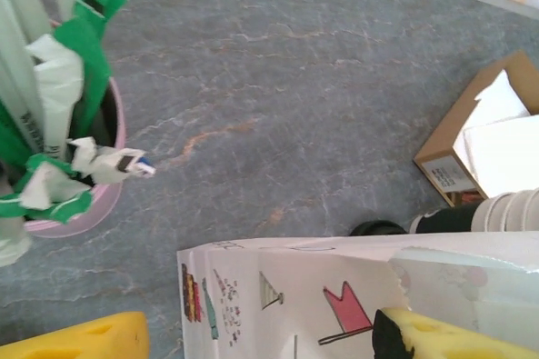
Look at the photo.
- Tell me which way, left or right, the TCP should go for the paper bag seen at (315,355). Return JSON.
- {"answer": "right"}
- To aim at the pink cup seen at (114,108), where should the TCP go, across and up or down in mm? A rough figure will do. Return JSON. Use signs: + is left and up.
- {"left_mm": 76, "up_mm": 32}
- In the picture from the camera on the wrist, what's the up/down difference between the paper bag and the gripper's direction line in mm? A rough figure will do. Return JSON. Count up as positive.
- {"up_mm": -34}
